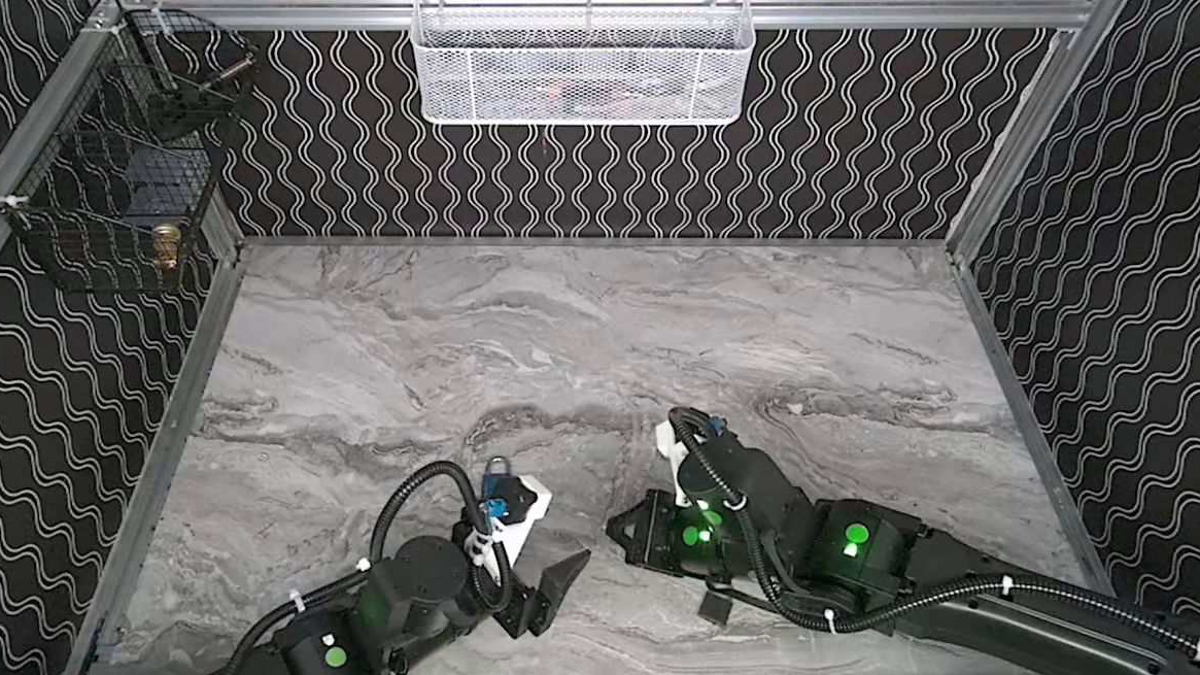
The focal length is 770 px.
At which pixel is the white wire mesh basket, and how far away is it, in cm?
(532, 46), 60.5 cm
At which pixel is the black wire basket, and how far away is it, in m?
(138, 129), 1.012 m
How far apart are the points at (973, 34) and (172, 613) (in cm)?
120.5
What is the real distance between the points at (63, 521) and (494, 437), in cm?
49.9
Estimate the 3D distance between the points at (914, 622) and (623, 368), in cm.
60.6
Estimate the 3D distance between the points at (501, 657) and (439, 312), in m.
0.495
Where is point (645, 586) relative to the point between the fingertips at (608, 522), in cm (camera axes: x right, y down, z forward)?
5.2, 10.8, 13.6
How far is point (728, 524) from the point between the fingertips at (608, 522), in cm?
20.8
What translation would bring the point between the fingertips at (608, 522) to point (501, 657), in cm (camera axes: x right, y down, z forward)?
-11.0, 17.0, 9.1
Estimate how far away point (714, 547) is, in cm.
61.6
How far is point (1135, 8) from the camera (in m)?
0.897
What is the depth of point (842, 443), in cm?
100.3
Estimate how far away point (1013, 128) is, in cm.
107.9
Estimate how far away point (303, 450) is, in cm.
99.3
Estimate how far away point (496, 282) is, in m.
1.179
